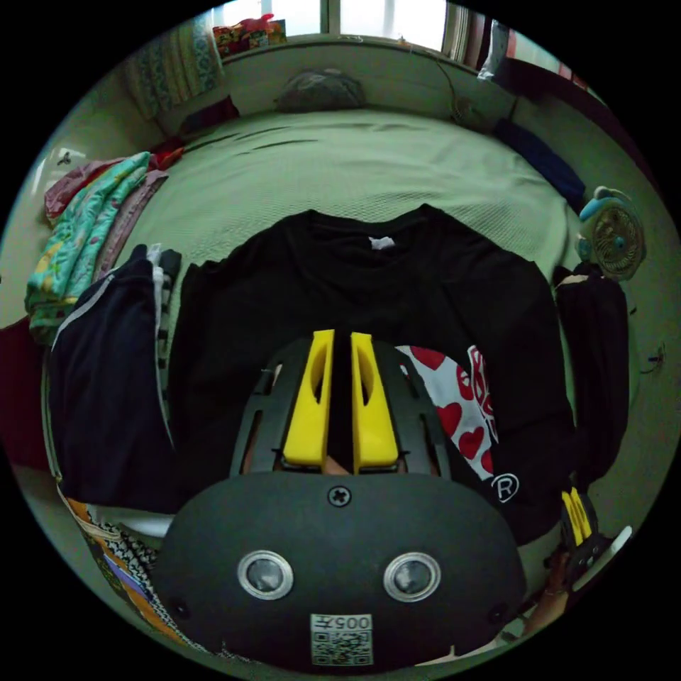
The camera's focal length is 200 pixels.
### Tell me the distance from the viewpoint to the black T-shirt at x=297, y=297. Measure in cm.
Roughly 20 cm from the viewpoint.

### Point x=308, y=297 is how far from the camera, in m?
It's 0.20 m away.

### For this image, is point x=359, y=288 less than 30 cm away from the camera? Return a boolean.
True

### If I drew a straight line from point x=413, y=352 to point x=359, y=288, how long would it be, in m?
I'd say 0.09 m.

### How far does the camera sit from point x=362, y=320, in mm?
Its depth is about 199 mm.

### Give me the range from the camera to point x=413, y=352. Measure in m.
Around 0.19 m.

